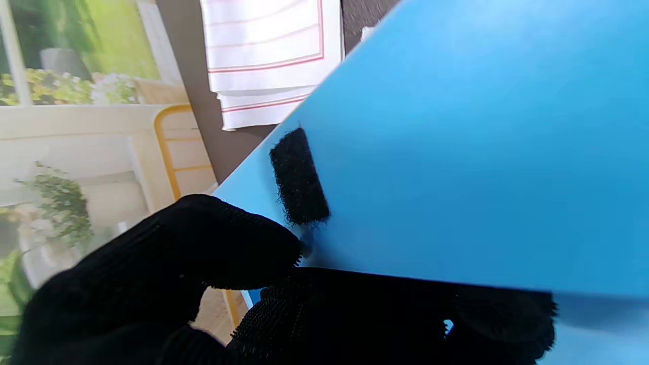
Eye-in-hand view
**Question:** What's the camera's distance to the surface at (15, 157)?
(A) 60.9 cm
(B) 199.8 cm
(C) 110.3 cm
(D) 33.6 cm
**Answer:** D

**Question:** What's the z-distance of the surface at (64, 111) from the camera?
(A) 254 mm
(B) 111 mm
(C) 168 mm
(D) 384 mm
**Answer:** D

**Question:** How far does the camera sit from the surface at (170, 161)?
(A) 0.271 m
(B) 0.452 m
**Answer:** B

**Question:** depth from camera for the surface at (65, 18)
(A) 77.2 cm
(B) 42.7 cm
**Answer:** B

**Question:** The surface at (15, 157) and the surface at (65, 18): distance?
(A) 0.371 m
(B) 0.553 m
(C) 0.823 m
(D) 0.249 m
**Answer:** D

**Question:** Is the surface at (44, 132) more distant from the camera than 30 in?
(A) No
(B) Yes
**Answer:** A

